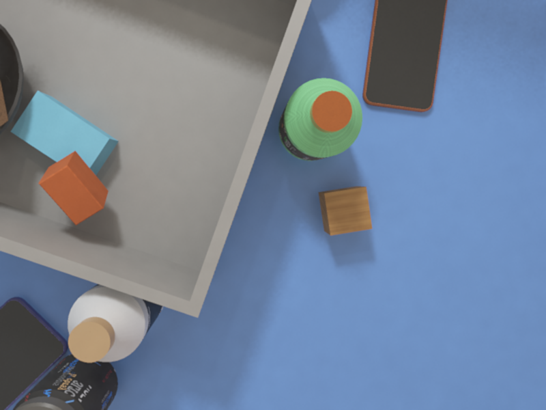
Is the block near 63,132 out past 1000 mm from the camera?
No
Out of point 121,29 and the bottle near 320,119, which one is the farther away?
The farther one is point 121,29.
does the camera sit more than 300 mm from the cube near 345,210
Yes
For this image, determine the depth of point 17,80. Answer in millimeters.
Its depth is about 456 mm.
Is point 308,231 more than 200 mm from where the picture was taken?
Yes
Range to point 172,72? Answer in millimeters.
Somewhere near 487 mm.
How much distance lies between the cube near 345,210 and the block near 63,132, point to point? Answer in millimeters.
About 271 mm.
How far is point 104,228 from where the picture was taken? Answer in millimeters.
It's about 492 mm away.
